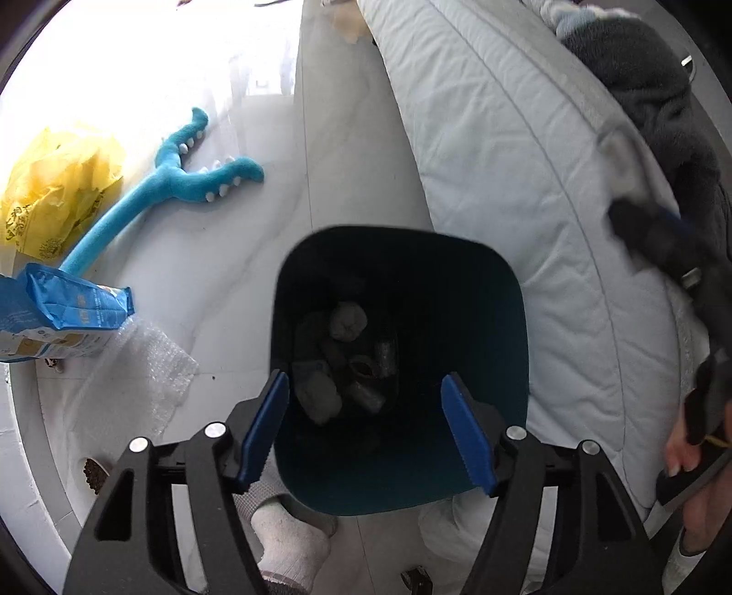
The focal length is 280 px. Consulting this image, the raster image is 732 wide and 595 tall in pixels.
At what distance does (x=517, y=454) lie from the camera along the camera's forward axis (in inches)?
2.49

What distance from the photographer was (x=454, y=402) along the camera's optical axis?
98 millimetres

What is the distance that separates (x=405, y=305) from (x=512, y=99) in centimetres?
31.6

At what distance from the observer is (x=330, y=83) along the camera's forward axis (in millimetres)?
586

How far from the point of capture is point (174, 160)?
40.9 centimetres

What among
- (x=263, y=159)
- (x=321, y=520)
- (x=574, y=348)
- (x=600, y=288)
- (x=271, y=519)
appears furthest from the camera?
(x=263, y=159)

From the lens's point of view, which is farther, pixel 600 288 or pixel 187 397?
pixel 187 397

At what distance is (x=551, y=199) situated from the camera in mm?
180

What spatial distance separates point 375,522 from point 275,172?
0.706m

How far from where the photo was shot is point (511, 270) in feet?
0.766

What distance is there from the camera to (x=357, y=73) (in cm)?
62.1

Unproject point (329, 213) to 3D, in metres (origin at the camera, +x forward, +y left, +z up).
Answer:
(0.507, 0.065, 0.169)

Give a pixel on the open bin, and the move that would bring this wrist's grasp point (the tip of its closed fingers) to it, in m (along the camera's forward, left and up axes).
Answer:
(485, 293), offset (0.136, -0.123, 0.045)

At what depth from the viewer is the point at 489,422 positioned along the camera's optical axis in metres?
0.080

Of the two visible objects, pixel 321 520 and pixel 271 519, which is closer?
pixel 271 519

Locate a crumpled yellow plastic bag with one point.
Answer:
[55, 183]

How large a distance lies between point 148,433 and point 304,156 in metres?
0.609

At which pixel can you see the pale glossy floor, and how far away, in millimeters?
(256, 238), 462 millimeters

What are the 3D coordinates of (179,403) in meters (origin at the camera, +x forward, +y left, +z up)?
(0.372, 0.307, -0.167)

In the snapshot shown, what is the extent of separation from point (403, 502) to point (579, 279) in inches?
8.68
